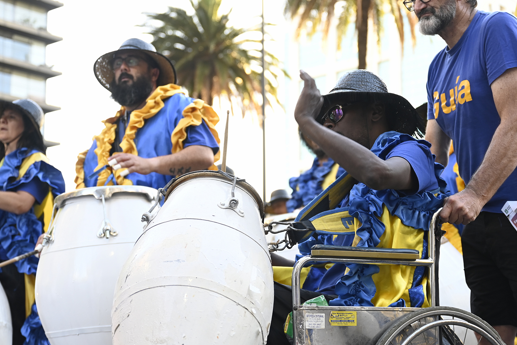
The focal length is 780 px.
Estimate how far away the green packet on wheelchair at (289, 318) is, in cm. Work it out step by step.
Edge pixels: (284, 332), (324, 294)
True size ≈ 19.3 cm
Size in the image = √((324 - 284)² + (332 - 294)²) = 55 px
Depth = focal length × true size / size in the image = 780 × 19.3 / 55 = 273.7 cm
